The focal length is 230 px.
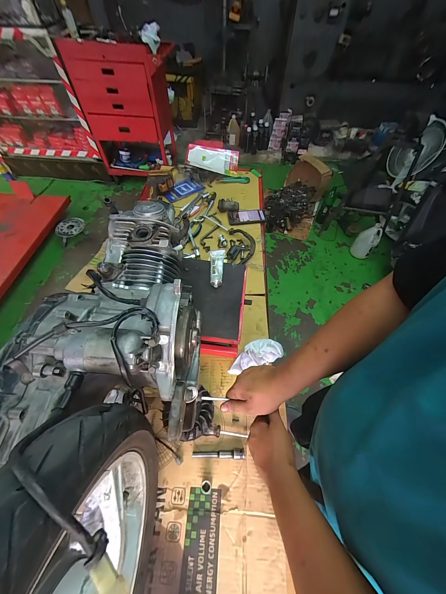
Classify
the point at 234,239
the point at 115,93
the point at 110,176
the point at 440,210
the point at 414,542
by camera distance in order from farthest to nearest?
1. the point at 110,176
2. the point at 115,93
3. the point at 440,210
4. the point at 234,239
5. the point at 414,542

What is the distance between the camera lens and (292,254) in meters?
1.841

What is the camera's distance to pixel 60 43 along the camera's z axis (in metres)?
1.559

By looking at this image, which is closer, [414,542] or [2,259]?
[414,542]

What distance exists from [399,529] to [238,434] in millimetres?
428

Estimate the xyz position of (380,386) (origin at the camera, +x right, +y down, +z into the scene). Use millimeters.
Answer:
(158, 89, 226)

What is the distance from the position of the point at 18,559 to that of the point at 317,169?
2.682 m

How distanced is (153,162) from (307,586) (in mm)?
2738

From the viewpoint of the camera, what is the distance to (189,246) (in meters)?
0.915

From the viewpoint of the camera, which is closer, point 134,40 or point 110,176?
point 134,40

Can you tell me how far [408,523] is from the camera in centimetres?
15.9

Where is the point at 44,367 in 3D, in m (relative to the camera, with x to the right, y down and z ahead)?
(-0.228, 0.090, 0.289)

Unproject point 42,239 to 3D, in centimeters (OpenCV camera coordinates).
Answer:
(-136.0, -43.2, 170.0)

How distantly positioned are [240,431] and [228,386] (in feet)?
0.353

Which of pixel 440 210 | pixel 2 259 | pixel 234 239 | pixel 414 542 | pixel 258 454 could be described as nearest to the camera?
pixel 414 542

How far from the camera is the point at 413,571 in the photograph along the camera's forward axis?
14.8 cm

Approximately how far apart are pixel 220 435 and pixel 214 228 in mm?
752

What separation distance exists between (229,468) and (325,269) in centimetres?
161.5

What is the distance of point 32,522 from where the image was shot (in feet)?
0.534

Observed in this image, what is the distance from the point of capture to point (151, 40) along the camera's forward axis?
163.6 centimetres

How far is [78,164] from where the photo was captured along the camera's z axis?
2.207m

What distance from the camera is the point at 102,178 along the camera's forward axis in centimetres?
232.9

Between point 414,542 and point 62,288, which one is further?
point 62,288
